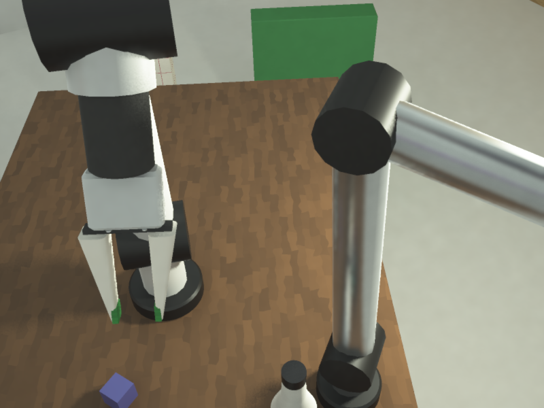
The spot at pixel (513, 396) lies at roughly 178.1 cm from the camera.
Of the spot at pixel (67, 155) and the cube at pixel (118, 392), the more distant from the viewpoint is the spot at pixel (67, 155).
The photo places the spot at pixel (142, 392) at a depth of 91.9 cm.
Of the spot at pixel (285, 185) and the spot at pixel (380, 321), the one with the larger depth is the spot at pixel (285, 185).
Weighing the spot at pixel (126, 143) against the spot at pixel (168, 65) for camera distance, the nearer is the spot at pixel (126, 143).
